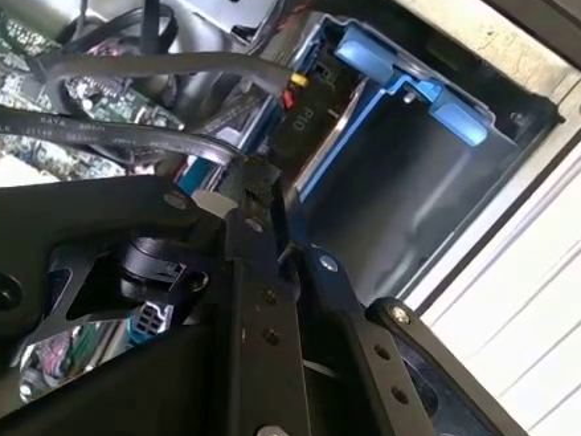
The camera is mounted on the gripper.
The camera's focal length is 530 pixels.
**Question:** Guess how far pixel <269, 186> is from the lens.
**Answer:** 141 mm.

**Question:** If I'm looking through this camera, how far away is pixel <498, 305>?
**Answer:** 362 mm.

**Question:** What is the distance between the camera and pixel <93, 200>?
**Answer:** 93 mm.

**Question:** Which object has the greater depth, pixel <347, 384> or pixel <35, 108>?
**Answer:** Pixel <35, 108>.

